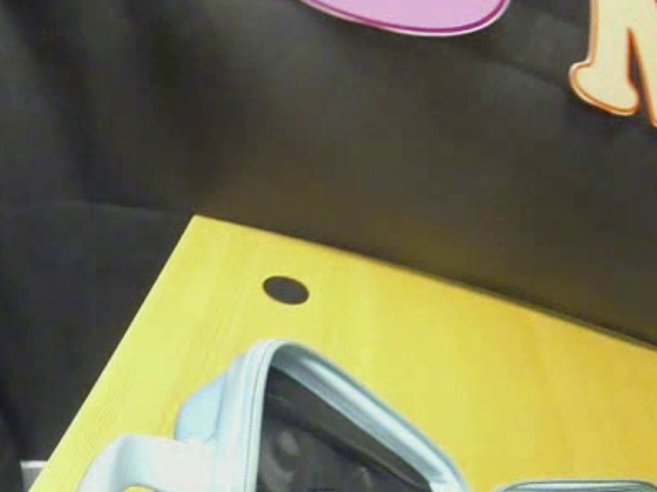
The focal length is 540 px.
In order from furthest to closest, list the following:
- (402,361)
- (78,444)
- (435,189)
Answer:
(435,189), (402,361), (78,444)

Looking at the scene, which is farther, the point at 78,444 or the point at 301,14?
the point at 301,14

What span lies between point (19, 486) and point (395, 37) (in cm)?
103.0

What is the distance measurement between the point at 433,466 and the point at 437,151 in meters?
0.420

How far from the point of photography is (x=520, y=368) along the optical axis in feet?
1.972

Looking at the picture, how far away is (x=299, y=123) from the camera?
62.6 cm

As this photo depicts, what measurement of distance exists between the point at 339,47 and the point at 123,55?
0.826 feet

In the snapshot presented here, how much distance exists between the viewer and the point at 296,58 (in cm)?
58.1

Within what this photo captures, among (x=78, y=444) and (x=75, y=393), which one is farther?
(x=75, y=393)

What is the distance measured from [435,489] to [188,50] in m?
0.550

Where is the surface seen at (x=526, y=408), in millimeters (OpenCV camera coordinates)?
(236, 179, 540)

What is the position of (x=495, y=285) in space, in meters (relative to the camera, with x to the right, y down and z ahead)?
(0.244, 0.052, 0.735)

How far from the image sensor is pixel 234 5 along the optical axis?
0.543 metres

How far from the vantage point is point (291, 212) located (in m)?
0.698

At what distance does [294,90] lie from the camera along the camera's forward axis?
0.602 m

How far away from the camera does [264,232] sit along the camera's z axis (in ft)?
2.337

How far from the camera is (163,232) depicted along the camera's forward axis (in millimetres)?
712
